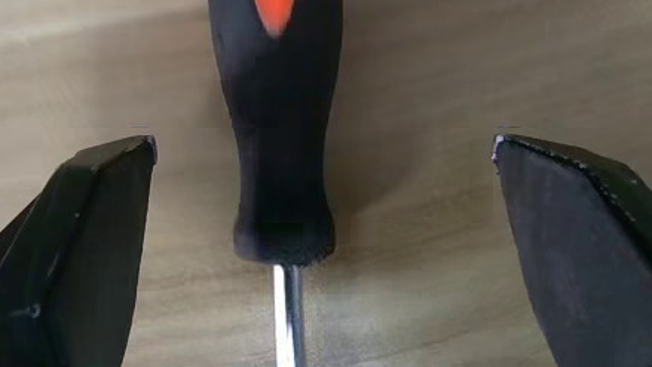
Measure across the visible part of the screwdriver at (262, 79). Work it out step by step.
Actual size ≈ 2.1 cm
Edge pixels: (222, 81), (336, 77)
Size in the image = √((336 - 222)² + (81 - 77)²) = 114 px
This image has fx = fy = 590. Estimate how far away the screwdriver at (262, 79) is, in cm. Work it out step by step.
Depth = focal length × actual size / size in the image = 590 × 2.1 / 114 = 10.9 cm
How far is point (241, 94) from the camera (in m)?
0.108
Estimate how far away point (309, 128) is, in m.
0.109
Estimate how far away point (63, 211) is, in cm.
7.2
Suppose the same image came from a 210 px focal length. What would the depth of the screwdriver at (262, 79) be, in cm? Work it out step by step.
Depth = focal length × actual size / size in the image = 210 × 2.1 / 114 = 3.9 cm
